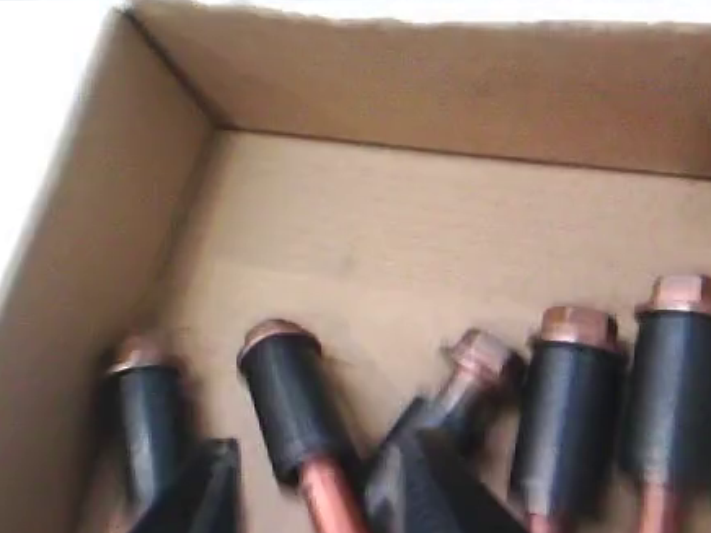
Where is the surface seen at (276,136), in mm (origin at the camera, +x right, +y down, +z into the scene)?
(-24, -39, 239)

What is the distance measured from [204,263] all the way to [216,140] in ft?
0.138

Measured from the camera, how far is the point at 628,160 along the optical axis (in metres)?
0.204

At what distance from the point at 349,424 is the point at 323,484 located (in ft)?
0.073

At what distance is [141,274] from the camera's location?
0.742ft

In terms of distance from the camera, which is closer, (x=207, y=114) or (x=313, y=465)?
(x=313, y=465)

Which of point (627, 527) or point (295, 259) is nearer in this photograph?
point (627, 527)

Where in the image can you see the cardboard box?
(46,313)

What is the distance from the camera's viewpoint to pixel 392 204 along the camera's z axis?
22.0cm

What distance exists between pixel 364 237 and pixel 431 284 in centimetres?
2.4

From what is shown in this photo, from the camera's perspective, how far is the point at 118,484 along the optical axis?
21.0 centimetres

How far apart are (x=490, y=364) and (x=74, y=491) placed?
4.60 inches

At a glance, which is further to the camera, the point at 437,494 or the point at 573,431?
the point at 573,431

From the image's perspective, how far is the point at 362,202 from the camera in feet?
0.729

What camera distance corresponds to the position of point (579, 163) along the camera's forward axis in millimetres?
211

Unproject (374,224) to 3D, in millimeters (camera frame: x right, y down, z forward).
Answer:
(5, -12, 218)

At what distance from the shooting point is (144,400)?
201 mm

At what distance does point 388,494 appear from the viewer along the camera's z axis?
0.586 feet
